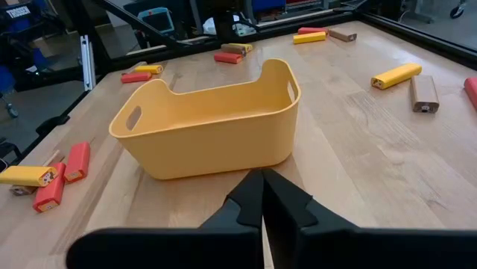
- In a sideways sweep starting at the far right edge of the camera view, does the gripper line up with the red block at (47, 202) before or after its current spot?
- after
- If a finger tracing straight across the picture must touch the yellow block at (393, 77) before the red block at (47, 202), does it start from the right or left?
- right
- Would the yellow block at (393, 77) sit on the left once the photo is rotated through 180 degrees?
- yes
